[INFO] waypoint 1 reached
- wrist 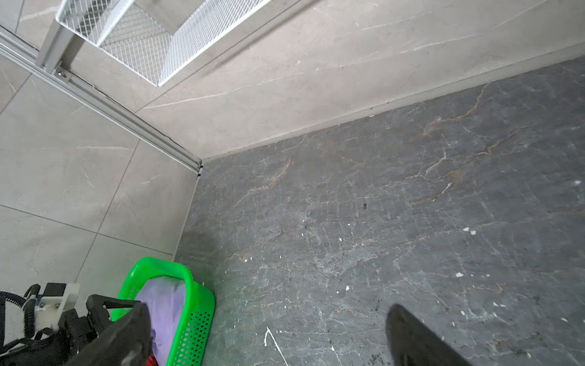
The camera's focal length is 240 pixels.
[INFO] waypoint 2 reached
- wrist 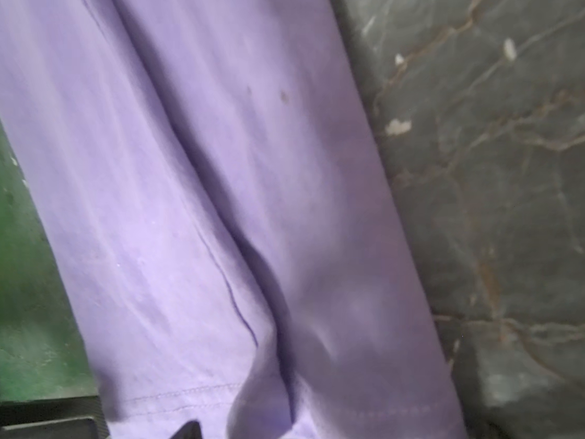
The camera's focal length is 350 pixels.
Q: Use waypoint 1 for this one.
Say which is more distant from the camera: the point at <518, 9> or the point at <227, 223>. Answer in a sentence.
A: The point at <227, 223> is deeper.
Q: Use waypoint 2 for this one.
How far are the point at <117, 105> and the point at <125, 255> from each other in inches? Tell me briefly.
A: Somewhere around 2.2 inches.
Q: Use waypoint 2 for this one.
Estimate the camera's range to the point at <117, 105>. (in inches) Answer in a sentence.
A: Its depth is about 5.1 inches.
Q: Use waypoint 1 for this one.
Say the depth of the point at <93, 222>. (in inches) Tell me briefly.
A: 21.0 inches, roughly.
